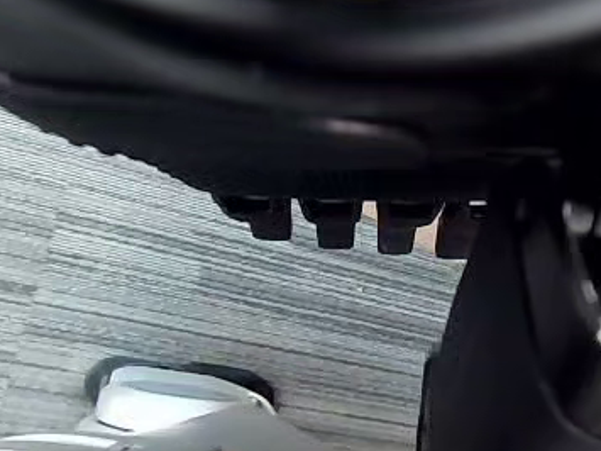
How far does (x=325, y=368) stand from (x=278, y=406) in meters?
0.07

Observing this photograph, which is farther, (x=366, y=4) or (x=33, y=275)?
(x=33, y=275)

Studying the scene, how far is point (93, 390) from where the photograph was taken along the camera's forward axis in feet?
1.82

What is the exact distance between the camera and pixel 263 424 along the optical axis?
145 mm

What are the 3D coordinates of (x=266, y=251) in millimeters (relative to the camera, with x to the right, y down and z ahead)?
(-40, 33, 616)

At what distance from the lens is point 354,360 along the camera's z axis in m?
0.60

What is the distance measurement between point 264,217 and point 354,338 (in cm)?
51.2

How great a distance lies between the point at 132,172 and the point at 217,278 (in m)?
0.15

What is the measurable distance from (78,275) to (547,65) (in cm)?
59.4

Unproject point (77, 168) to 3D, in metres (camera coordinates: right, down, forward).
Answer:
(-0.240, -0.058, 0.598)

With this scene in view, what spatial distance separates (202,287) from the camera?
59.4 centimetres

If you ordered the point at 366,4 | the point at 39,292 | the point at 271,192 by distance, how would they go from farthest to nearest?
the point at 39,292 > the point at 271,192 > the point at 366,4

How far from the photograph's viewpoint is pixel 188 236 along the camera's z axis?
1.982 feet

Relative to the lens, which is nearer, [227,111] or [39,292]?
[227,111]

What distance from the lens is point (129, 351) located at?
1.862ft

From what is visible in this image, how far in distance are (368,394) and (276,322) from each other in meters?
0.14

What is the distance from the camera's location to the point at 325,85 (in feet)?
0.17

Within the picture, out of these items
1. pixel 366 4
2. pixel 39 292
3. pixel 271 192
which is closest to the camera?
pixel 366 4

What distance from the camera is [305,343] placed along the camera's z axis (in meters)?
0.60

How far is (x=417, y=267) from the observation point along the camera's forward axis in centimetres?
64.5

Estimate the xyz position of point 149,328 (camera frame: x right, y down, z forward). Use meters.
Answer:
(-0.165, 0.115, 0.576)

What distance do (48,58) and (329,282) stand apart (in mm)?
576

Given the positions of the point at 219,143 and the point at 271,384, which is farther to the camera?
the point at 271,384
